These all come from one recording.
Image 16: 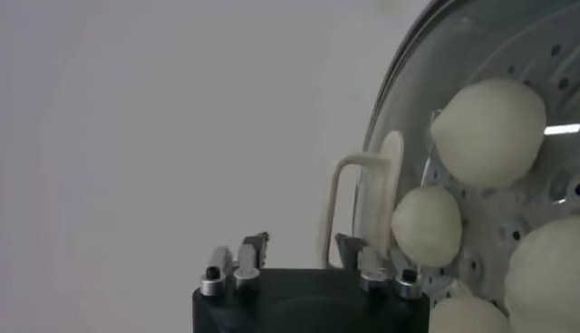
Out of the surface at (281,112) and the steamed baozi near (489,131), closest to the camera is the steamed baozi near (489,131).
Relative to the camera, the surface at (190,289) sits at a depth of 559 mm.
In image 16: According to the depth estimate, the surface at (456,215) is 267 mm from the camera.
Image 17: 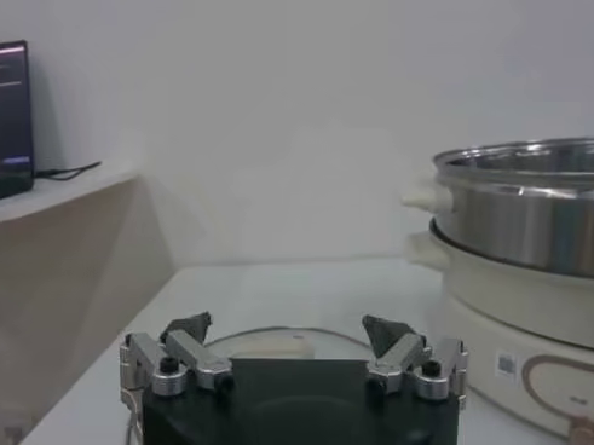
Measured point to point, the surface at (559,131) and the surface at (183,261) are 736 mm apart.
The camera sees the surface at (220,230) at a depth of 796 mm.
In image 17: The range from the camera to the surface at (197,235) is 802 mm.
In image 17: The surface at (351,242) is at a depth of 778 mm.
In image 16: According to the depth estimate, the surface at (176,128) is 560 mm from the camera.
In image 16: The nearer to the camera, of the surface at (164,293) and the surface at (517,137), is the surface at (517,137).
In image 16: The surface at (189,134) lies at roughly 561 mm from the camera.
